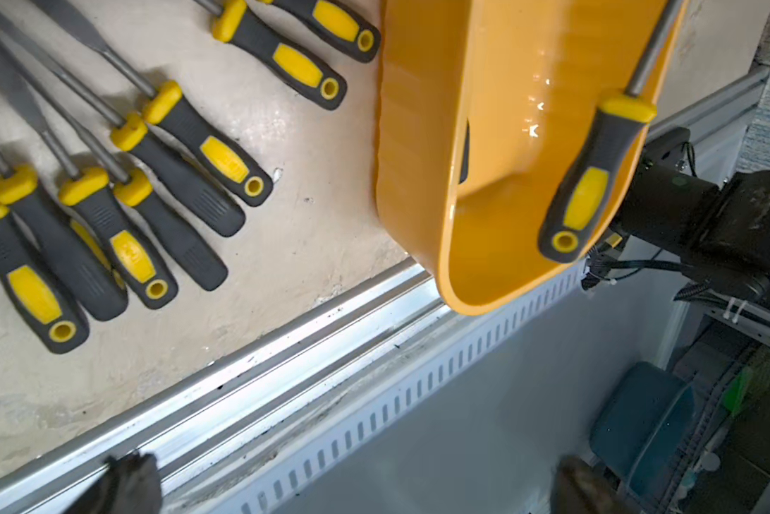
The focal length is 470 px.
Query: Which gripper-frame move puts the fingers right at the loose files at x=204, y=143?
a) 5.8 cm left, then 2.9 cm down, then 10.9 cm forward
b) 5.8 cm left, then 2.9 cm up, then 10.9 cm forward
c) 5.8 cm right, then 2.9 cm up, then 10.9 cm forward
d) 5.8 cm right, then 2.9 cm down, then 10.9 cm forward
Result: b)
